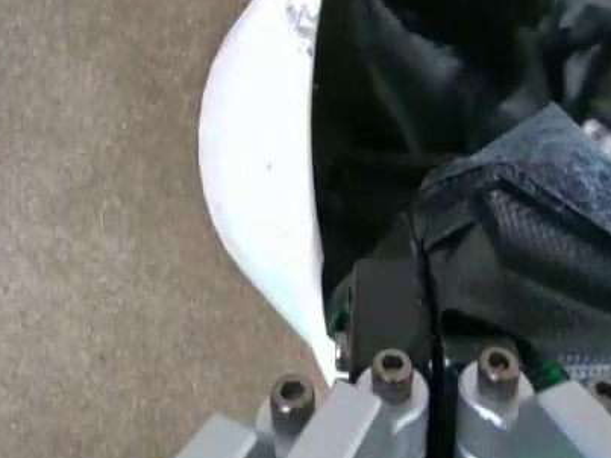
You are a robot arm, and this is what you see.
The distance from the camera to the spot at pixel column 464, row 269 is 11.7 cm.
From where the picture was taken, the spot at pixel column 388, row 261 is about 11.9 cm away.
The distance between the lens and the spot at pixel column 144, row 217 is 40.1 cm.
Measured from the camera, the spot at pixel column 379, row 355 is 9.2 cm away.
